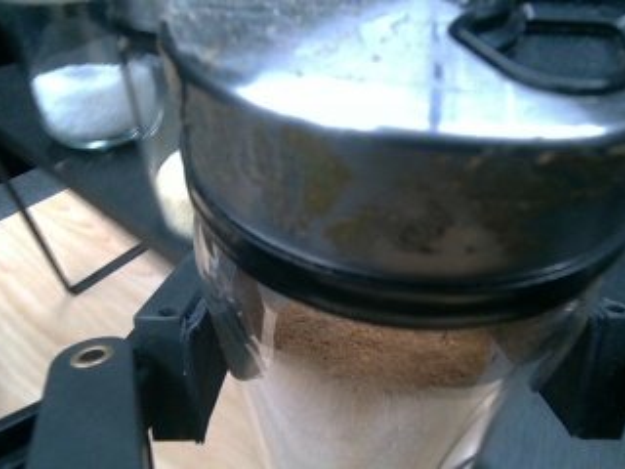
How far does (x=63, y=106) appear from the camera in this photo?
23.2 centimetres

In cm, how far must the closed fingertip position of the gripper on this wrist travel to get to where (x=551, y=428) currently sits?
7.3

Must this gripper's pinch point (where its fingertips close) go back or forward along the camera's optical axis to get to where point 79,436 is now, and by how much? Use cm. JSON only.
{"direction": "back", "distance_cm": 6.2}

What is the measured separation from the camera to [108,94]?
232 millimetres

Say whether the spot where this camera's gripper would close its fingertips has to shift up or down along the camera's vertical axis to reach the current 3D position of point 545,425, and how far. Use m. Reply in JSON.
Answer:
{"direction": "down", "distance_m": 0.048}

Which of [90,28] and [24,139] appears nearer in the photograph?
[90,28]

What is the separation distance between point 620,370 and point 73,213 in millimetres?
556

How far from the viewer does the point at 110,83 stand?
0.751ft

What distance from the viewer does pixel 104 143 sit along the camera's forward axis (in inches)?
9.99

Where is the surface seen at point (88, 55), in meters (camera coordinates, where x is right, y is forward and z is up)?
(-0.113, 0.218, 0.091)

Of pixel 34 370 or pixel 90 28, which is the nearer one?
pixel 90 28

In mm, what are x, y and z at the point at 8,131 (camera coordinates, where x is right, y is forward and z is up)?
(-190, 272, 65)

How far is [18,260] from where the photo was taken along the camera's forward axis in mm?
456

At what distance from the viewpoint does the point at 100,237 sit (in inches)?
19.04

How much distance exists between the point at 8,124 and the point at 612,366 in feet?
1.100

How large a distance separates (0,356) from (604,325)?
0.453 metres

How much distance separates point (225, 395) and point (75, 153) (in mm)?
219

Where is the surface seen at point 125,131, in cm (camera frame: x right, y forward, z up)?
(-10.9, 25.3, 6.0)

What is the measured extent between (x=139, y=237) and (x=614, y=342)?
0.657ft

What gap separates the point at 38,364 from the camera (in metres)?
0.372

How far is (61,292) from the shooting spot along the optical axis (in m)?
0.428

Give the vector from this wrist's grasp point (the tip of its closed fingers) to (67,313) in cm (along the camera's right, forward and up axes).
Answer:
(-24.6, 29.9, -6.9)

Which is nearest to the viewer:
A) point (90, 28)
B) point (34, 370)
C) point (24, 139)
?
point (90, 28)

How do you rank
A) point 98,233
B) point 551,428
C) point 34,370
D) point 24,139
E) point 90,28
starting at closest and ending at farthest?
1. point 551,428
2. point 90,28
3. point 24,139
4. point 34,370
5. point 98,233

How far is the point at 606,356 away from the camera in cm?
6.9

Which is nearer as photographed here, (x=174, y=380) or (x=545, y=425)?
(x=174, y=380)

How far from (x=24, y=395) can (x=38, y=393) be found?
1.0cm
